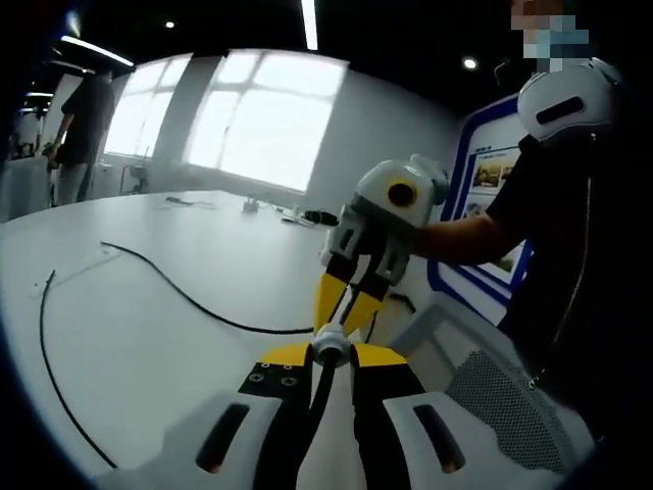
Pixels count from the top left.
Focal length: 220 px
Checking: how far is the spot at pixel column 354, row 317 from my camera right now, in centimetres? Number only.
15.7
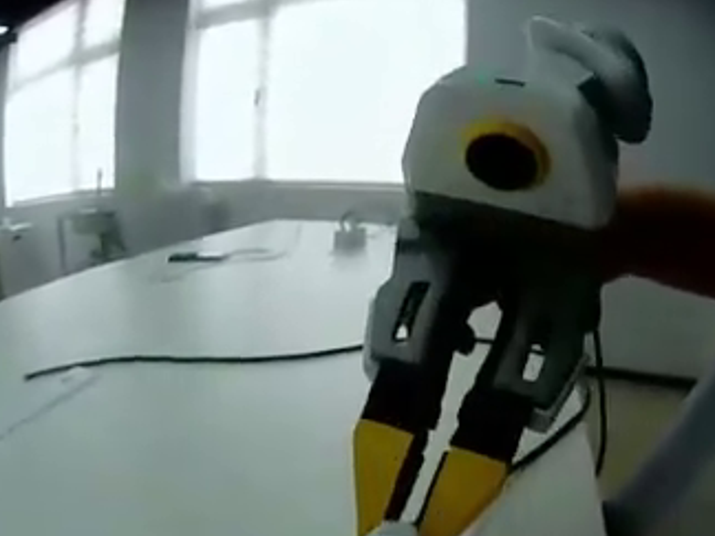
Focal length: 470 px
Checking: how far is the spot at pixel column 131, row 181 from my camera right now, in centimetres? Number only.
292.4
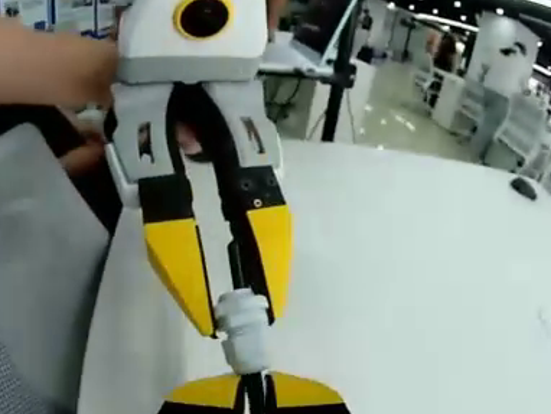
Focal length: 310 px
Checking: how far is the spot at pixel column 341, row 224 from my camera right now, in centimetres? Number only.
40.1
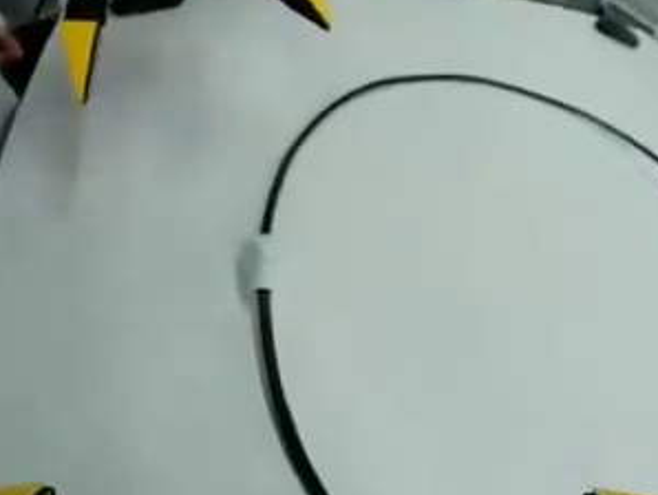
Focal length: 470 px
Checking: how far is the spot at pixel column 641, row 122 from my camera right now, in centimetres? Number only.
47.7
